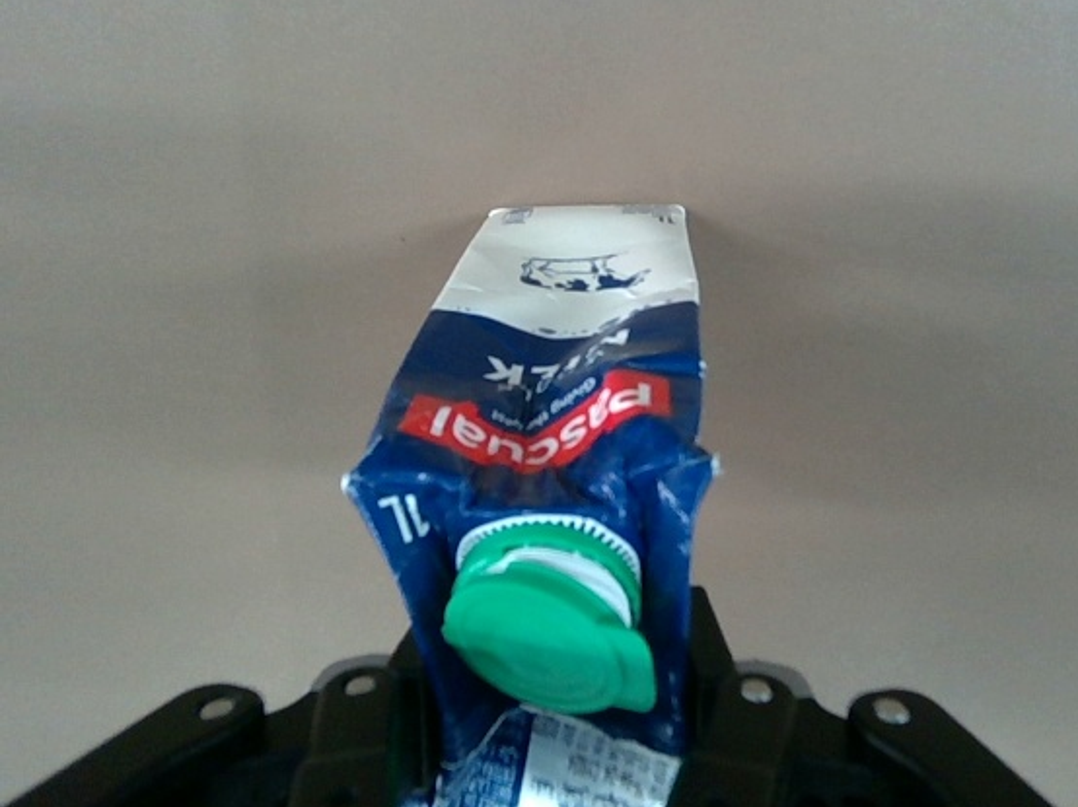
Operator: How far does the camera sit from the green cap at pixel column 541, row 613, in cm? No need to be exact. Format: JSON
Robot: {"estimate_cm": 11}
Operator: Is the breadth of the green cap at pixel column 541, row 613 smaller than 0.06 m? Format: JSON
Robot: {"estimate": true}
